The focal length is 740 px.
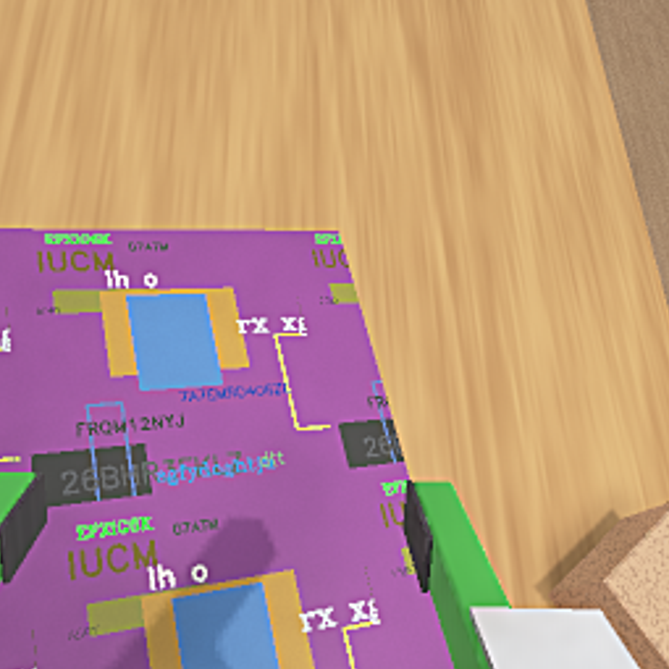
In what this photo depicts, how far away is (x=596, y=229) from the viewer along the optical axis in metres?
0.32

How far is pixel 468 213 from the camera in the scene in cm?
29.9

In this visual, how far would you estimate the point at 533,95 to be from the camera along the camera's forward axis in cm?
35.2

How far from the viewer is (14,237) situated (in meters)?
0.20

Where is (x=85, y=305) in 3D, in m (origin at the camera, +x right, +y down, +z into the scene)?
(-0.068, -0.007, 0.198)

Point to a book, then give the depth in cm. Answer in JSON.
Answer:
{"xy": [166, 502], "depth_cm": 18.1}

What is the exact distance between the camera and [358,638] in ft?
0.60

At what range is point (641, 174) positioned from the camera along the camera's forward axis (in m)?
1.90

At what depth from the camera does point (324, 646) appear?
0.18m

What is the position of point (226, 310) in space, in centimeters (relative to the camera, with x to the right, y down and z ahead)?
(-3.2, -0.6, 21.4)

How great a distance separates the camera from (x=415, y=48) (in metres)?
0.34
